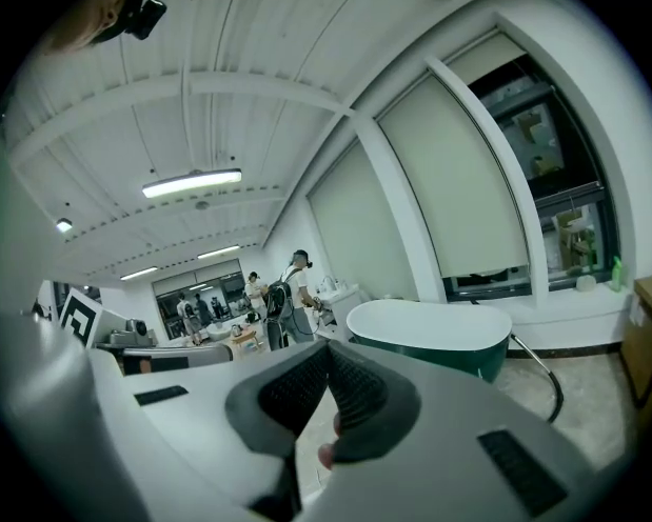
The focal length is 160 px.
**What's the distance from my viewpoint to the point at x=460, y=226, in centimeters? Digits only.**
107

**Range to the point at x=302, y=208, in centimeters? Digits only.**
276

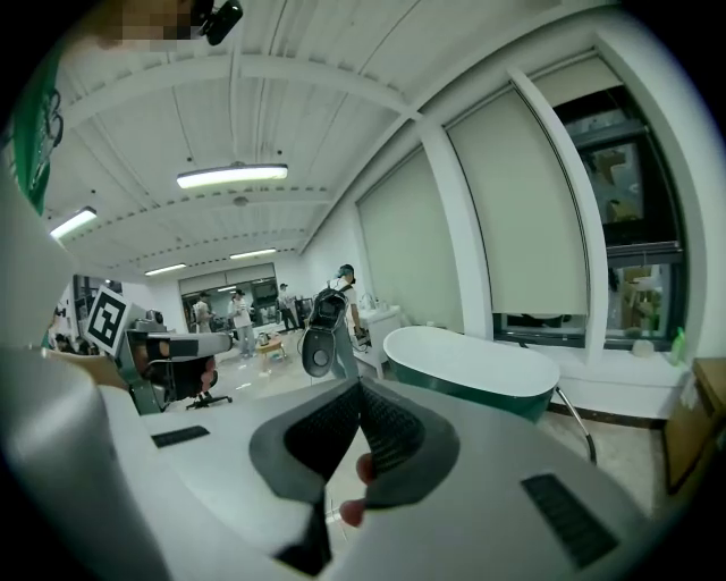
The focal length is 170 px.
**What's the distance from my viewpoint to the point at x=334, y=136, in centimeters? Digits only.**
147

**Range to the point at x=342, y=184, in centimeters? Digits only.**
228

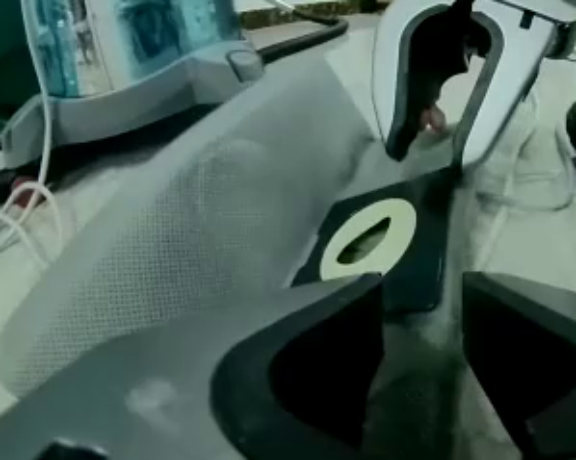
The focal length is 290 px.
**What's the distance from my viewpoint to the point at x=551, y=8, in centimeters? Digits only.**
7

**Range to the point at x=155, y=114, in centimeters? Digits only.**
32

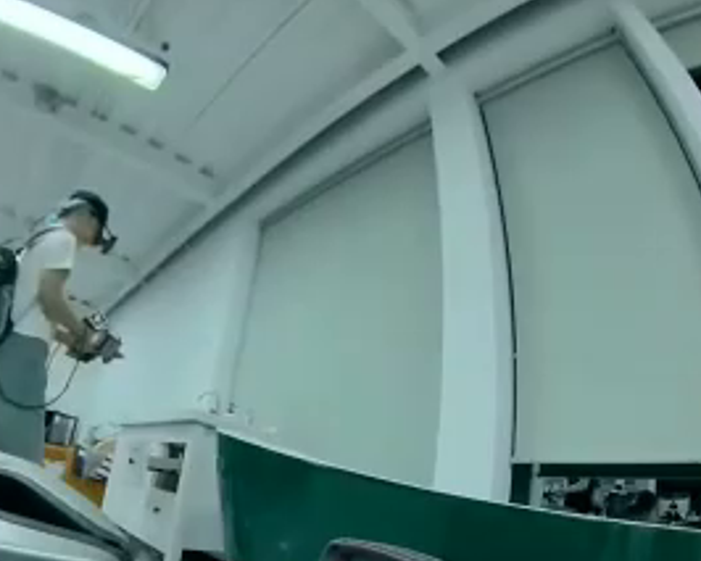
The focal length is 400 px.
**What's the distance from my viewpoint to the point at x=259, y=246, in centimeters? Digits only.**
306

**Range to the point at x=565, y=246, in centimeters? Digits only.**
158

